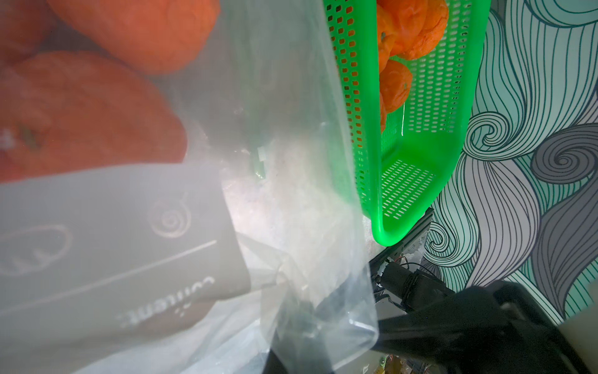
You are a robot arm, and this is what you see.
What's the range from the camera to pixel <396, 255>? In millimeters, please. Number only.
538
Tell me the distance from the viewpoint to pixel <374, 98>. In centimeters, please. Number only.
18
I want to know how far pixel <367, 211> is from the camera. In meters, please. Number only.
0.25
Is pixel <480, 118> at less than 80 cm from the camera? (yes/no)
Yes
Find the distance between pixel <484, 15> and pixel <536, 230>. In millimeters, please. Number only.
517
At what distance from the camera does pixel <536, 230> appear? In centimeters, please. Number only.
51
